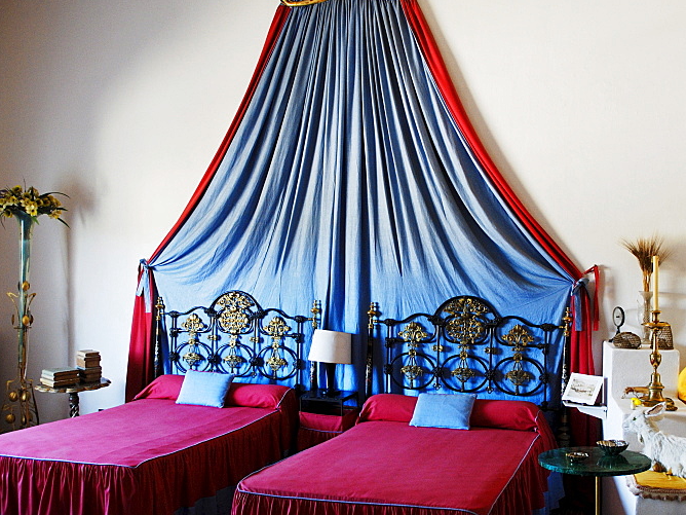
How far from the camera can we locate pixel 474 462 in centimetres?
351

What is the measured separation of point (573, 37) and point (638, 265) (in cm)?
157

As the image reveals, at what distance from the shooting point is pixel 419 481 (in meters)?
3.19

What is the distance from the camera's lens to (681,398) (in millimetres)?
3834

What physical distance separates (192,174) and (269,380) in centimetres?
174

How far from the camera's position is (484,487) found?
3.11 metres

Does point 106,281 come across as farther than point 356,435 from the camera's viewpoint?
Yes

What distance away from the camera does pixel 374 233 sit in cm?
492

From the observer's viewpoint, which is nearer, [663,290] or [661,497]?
[661,497]

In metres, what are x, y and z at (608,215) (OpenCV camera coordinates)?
(1.74, -0.28, 4.46)

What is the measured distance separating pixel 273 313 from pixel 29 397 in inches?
85.7

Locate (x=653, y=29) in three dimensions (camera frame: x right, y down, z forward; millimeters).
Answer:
(2000, -1469, 4392)

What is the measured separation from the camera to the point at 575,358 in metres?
4.41

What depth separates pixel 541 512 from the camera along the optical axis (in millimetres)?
3744

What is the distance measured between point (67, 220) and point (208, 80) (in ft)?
5.64

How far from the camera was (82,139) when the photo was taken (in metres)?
6.05

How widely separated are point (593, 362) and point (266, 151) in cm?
276

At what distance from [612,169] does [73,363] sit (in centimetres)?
455

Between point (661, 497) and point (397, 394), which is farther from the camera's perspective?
point (397, 394)

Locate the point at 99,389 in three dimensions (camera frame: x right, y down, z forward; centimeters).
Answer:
(-196, 107, 579)

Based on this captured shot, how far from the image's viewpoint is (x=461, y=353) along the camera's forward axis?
15.3ft

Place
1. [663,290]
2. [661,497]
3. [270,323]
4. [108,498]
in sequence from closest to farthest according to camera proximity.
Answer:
[661,497], [108,498], [663,290], [270,323]

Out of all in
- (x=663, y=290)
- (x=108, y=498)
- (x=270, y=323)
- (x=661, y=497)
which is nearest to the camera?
(x=661, y=497)
